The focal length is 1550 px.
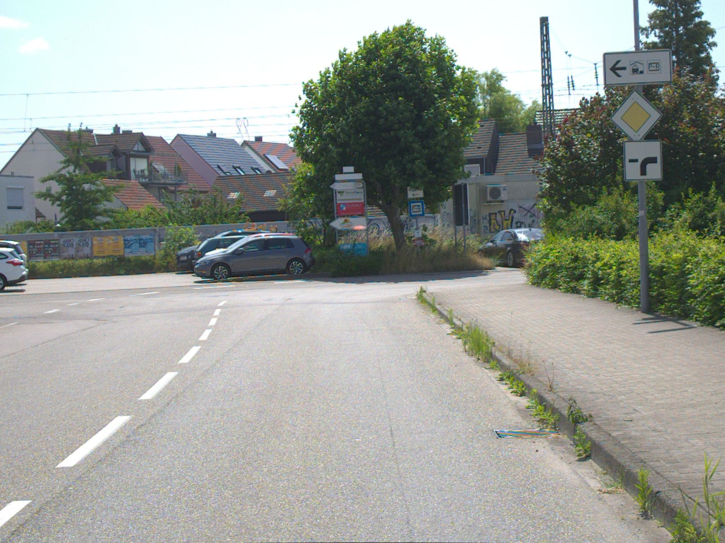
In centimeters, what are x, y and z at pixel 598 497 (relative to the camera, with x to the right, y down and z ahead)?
(137, 130, 900)

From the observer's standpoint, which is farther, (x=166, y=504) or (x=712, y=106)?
(x=712, y=106)

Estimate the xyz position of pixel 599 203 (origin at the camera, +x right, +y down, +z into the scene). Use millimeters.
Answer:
(5336, -1515, 34934)

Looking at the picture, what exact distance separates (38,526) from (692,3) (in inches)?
1430

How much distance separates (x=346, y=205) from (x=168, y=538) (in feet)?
163

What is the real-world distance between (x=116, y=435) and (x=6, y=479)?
2.06 meters

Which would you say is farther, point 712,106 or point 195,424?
point 712,106

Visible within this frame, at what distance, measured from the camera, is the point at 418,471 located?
401 inches

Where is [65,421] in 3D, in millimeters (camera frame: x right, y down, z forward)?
(-2602, 1305, 13582)

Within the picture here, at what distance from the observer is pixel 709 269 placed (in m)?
20.3

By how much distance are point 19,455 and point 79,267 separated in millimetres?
51606

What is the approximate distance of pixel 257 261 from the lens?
54051 millimetres

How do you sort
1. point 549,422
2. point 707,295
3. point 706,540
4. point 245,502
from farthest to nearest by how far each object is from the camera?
point 707,295 → point 549,422 → point 245,502 → point 706,540

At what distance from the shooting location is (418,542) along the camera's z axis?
782 cm

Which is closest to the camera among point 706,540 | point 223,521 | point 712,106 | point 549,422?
point 706,540

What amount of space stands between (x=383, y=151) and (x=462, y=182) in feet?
10.2

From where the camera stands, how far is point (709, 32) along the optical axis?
41624mm

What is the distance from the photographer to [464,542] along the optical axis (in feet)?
25.7

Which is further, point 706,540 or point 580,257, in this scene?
point 580,257

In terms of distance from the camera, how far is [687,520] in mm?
7593

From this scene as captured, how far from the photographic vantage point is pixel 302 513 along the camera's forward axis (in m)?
8.58

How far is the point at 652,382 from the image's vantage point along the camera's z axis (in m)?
13.8

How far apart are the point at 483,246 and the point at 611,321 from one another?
114 feet
